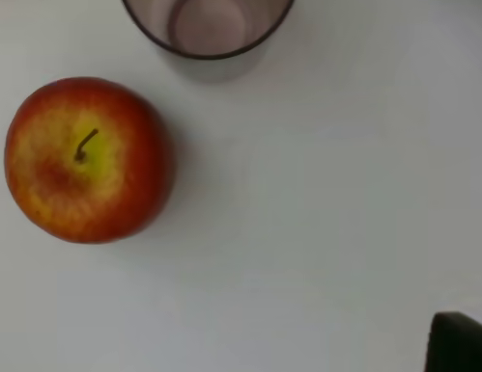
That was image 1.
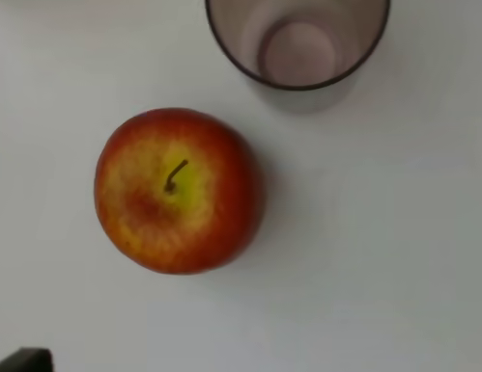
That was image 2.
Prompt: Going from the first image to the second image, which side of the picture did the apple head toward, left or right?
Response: right

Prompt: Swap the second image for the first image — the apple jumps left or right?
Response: left

